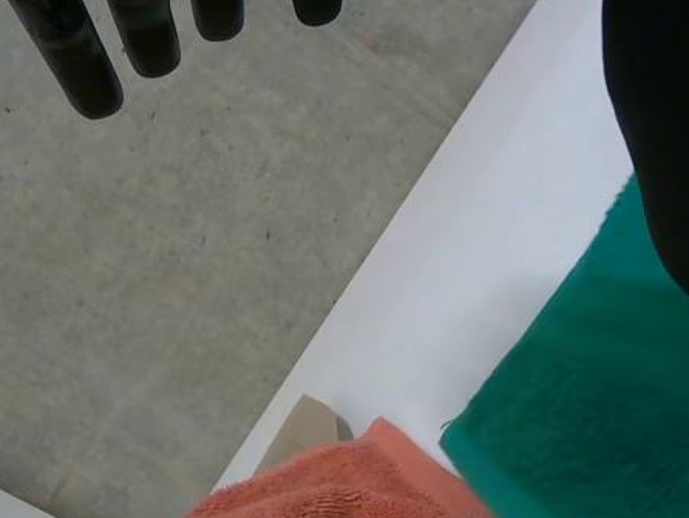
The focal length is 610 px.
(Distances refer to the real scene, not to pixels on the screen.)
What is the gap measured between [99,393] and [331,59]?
416 millimetres

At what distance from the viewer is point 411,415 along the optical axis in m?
0.34

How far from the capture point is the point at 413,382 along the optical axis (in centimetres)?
36.5

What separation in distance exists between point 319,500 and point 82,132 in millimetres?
466

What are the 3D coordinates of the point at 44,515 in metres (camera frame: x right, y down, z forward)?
(-0.301, 0.257, 0.602)

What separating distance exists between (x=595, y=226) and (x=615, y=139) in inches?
2.39

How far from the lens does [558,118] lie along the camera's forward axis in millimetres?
404

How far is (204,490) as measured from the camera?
2.122 feet

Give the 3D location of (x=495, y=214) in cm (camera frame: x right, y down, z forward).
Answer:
(10.0, -3.0, 40.5)

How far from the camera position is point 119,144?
23.15 inches

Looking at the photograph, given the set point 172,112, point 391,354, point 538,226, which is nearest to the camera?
point 538,226

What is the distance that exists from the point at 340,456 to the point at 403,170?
1.259 feet

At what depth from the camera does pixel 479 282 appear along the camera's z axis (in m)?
0.37

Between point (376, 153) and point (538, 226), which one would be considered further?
point (376, 153)

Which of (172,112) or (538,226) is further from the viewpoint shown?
(172,112)

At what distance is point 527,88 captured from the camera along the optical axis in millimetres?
498

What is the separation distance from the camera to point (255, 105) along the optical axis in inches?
23.98

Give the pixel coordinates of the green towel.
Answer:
(671,460)
